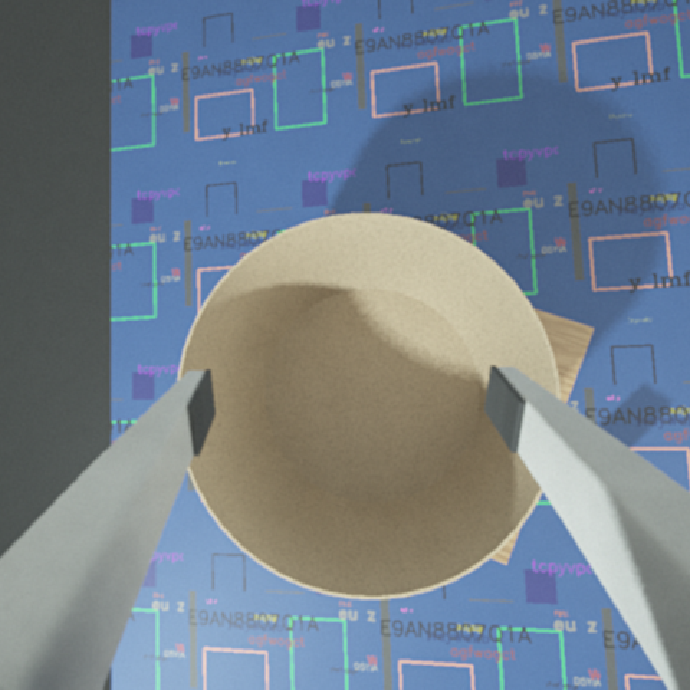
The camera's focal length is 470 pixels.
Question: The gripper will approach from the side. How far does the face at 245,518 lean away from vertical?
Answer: Approx. 2°.

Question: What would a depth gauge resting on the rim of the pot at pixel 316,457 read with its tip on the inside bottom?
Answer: Approx. 0.15 meters.

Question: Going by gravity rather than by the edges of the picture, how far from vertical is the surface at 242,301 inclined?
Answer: Approx. 3°.

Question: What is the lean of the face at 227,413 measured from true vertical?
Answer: Approx. 8°.

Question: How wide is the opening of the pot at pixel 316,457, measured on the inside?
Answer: Approx. 0.24 meters.

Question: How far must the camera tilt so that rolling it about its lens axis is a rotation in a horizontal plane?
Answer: Approx. 7°.

